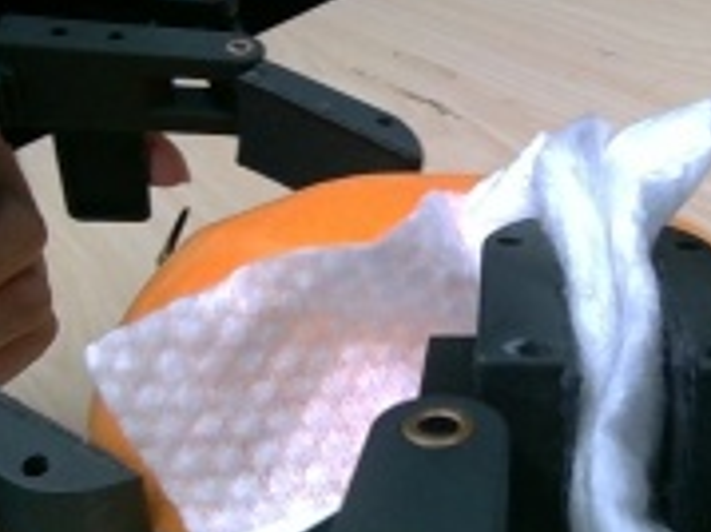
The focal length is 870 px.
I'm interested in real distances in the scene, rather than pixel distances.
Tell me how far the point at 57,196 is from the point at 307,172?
0.30m

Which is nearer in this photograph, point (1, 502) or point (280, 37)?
point (1, 502)

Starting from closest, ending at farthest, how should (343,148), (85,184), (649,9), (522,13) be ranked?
(343,148) < (85,184) < (649,9) < (522,13)

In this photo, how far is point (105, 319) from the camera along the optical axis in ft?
1.16

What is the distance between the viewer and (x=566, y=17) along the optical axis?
0.45 m

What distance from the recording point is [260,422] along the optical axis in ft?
0.34

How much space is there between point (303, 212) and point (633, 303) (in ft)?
0.24

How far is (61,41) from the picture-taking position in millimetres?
177

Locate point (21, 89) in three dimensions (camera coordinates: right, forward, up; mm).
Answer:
(-63, 179, 35)

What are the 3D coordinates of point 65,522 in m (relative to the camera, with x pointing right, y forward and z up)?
(-0.035, 0.117, -0.032)

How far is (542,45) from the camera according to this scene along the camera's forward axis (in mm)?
432

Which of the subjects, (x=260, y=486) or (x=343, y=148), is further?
(x=343, y=148)

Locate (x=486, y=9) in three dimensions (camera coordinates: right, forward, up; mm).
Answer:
(77, 489, 149)

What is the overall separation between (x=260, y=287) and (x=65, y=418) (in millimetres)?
228

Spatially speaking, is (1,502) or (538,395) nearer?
(538,395)

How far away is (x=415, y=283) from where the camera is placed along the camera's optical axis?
10.7 cm

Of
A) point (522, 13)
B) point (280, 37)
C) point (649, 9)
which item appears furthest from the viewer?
point (280, 37)

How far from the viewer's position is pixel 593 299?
8.5 centimetres

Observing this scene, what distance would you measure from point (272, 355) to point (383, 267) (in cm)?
1.7

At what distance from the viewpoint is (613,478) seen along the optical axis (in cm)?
7.4

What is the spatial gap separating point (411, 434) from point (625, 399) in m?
0.02

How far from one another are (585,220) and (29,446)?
7.8 centimetres

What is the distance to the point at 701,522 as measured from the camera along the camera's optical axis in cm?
7.2
